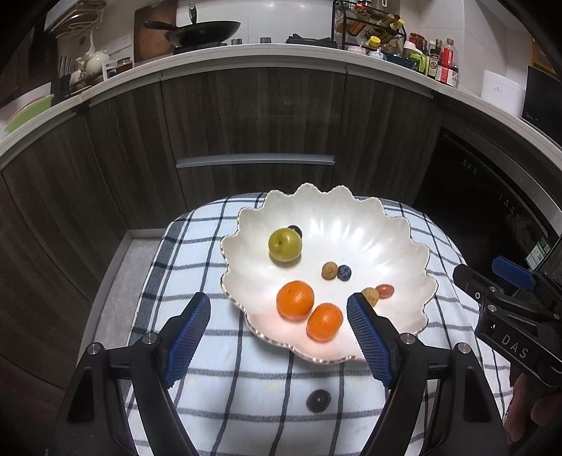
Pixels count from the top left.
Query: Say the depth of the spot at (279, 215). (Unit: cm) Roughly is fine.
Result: 34 cm
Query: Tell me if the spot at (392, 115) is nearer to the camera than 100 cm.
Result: yes
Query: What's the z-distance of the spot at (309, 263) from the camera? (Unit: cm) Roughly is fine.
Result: 32 cm
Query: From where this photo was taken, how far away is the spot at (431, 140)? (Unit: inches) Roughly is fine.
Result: 24 in
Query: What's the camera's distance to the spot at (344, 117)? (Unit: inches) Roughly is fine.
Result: 24 in
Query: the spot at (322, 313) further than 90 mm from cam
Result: yes
